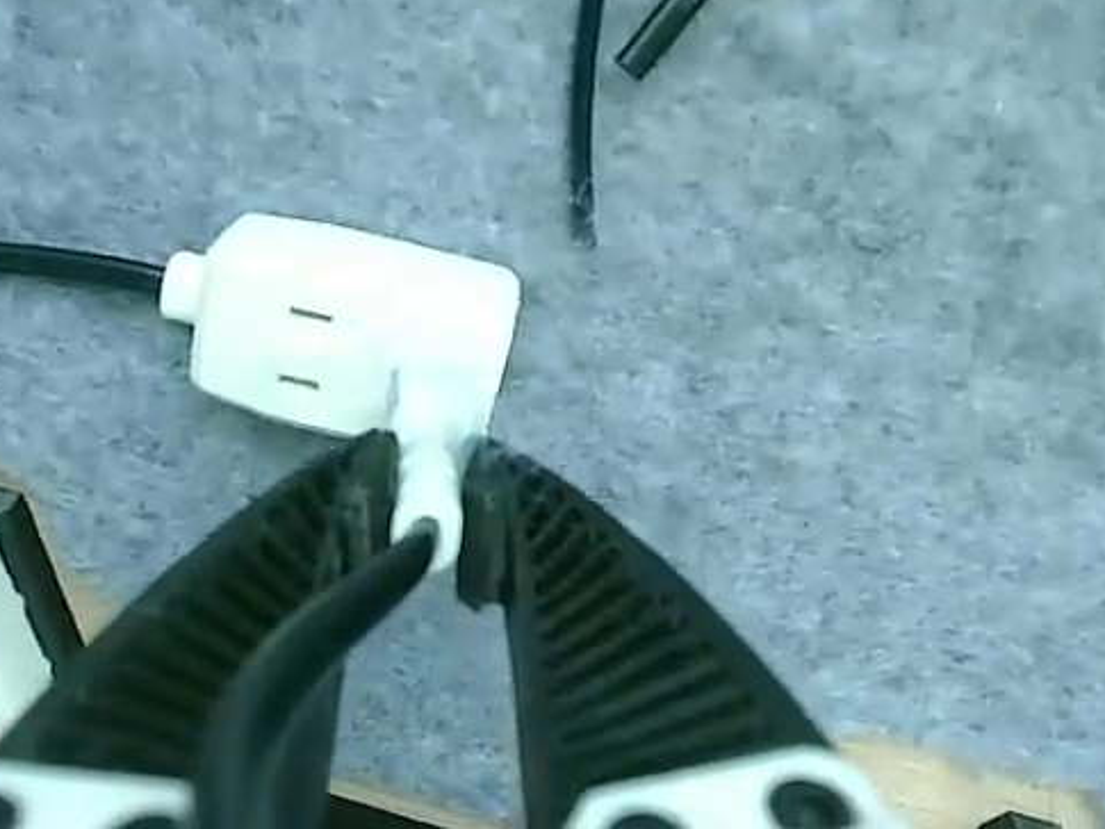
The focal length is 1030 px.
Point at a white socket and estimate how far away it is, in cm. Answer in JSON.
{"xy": [345, 324], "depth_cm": 16.2}
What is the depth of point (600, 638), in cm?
9.3
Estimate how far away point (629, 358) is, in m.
0.179
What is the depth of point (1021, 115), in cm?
16.0
